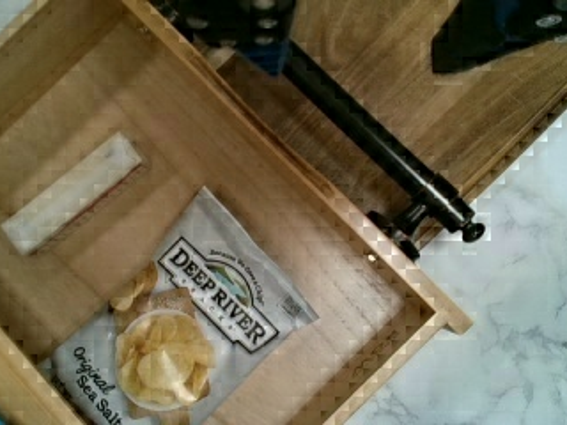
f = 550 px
Before the grasp: does the small wooden strip fit within a 6 cm grip aperture? True or false?
true
Based on this photo, what's the distance between the small wooden strip seen at x=71, y=190 and the black bar handle seen at x=372, y=140?
That's roughly 22.4 cm.
Figure out the length of the small wooden strip.
I'd say 11.5 cm.
